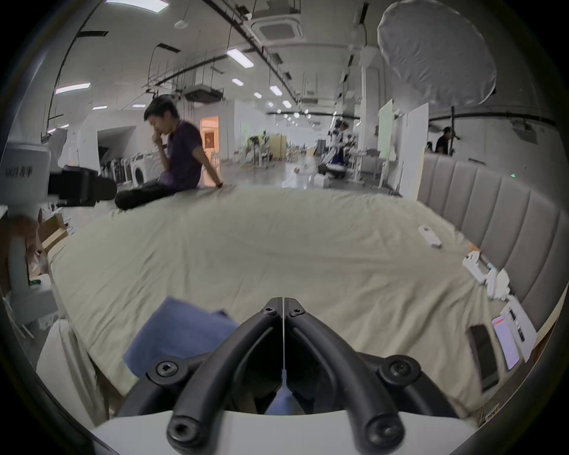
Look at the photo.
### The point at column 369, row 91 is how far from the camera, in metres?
3.570

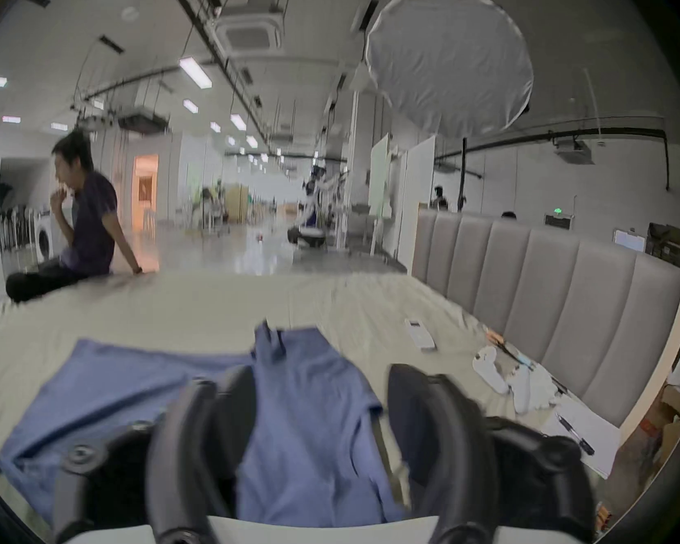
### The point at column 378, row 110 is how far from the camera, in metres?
5.130

